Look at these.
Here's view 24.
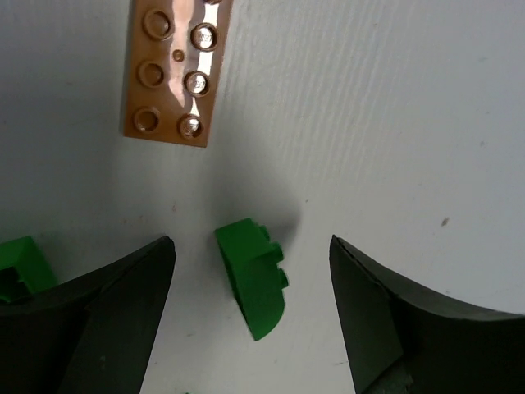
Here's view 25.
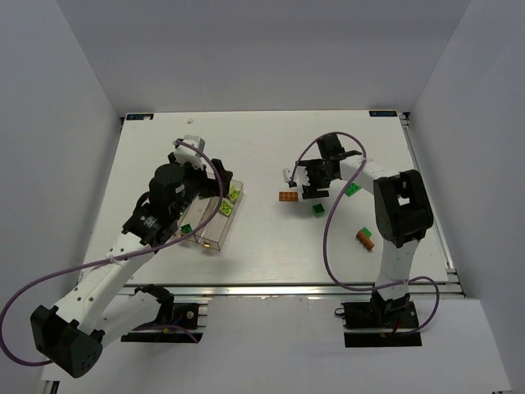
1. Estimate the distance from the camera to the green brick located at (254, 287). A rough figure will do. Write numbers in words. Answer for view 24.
five inches
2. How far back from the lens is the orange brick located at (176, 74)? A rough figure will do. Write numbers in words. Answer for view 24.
five inches
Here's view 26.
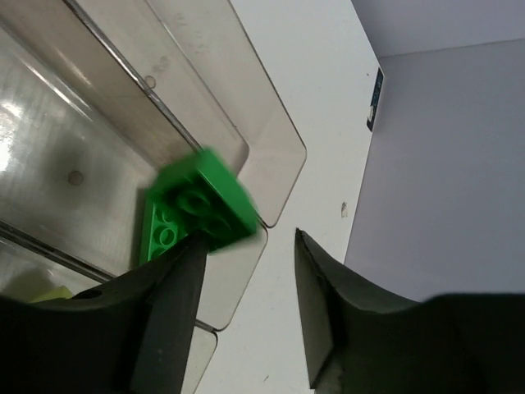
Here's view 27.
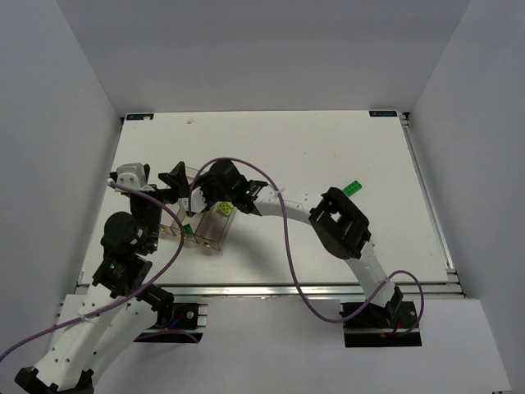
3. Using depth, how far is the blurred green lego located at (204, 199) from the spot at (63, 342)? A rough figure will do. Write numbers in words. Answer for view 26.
four inches
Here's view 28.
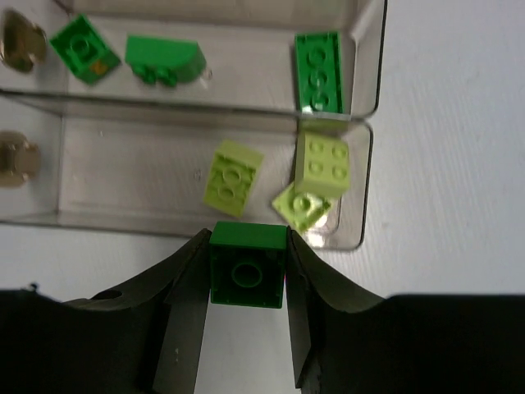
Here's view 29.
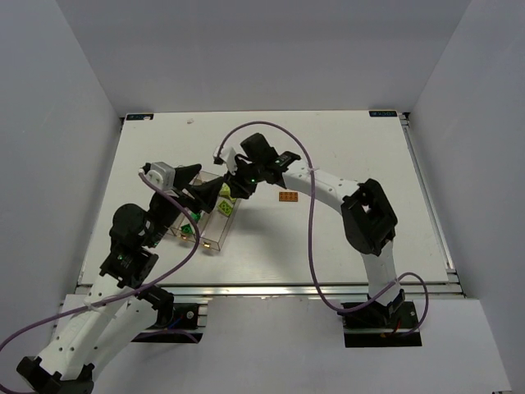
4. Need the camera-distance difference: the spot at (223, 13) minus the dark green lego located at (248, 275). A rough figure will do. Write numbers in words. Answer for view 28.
four inches
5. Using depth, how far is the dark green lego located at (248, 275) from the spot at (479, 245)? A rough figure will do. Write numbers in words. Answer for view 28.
eight inches
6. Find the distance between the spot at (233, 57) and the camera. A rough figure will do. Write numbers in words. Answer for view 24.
five inches
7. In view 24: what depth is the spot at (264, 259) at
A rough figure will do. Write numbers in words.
five inches
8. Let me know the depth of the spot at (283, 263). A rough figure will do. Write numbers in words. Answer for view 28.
five inches
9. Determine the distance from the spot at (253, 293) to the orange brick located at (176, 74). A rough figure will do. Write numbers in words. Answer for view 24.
four inches
